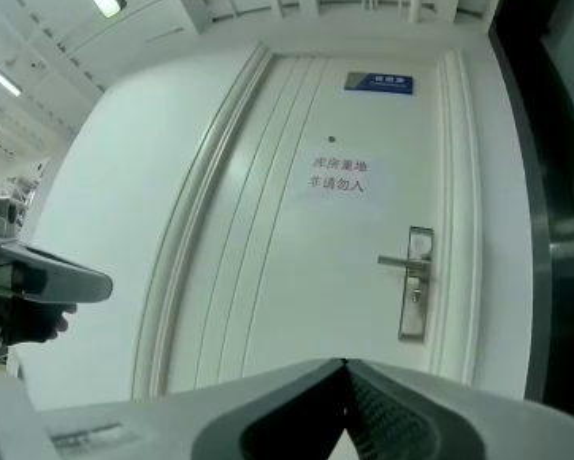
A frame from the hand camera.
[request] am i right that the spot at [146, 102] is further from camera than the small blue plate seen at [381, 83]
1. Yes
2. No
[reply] 1.
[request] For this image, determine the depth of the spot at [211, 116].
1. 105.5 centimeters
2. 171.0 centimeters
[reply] 1.
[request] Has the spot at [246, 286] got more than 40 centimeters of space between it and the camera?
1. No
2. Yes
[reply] 2.
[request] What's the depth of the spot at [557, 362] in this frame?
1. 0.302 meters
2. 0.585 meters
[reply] 1.
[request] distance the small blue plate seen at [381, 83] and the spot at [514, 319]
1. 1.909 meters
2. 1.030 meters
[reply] 2.
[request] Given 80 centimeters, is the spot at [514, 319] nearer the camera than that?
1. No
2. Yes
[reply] 2.
